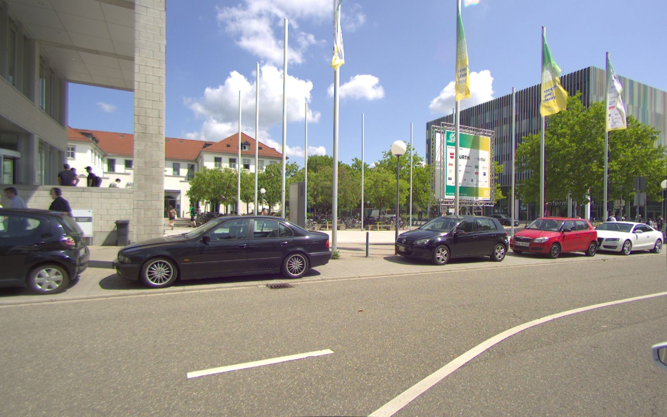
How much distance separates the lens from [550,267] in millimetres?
10042

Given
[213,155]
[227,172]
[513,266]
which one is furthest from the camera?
[213,155]

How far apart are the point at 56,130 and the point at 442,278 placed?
22.4 metres

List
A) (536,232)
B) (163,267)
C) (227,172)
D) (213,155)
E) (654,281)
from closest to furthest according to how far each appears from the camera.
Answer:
(163,267) < (654,281) < (536,232) < (227,172) < (213,155)

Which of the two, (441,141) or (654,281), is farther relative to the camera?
(441,141)

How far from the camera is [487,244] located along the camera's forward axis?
11.5 metres

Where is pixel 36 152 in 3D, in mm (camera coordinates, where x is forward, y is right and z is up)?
(16467, -14437, 2714)

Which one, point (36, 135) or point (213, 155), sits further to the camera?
point (213, 155)

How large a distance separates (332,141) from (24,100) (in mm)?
14383

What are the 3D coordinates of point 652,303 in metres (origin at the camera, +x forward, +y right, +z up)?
(5.83, 5.40, -1.51)

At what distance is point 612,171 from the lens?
1062 inches

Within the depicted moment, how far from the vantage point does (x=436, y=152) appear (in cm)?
1627

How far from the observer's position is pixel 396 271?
894 cm

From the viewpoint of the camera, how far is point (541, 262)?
1126 centimetres

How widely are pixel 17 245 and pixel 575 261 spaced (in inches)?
573

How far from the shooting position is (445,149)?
51.2 ft

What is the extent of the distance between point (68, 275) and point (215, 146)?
58.0 metres

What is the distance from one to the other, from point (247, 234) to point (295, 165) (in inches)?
995

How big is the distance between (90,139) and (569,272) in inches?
2454

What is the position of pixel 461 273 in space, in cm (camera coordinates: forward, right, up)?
(892, 328, -157)

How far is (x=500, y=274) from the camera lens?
877 cm

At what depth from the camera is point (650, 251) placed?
15.5 m

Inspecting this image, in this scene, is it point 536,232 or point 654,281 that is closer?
point 654,281
